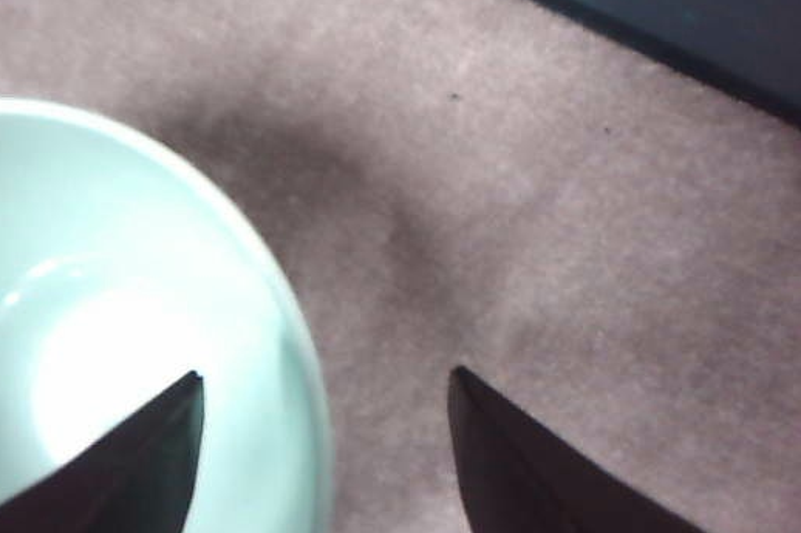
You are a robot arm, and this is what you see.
Which direction, left or right, aligns the end effector with the green bowl at (x=30, y=266)? left
Distance from the jaw tips to the green bowl at (x=30, y=266) along the approach axis? Give it in centimeters. 4.7
